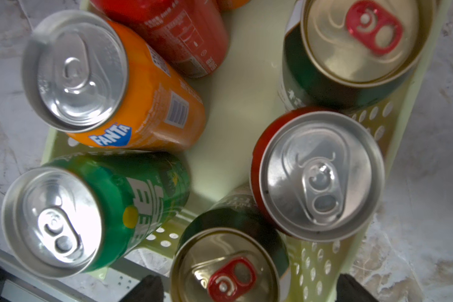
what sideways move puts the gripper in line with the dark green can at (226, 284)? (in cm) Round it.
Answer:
Left by 1cm
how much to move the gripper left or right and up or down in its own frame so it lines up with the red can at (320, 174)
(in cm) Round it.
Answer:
Right by 3cm, up by 4cm
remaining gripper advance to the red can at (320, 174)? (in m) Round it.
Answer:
0.02m
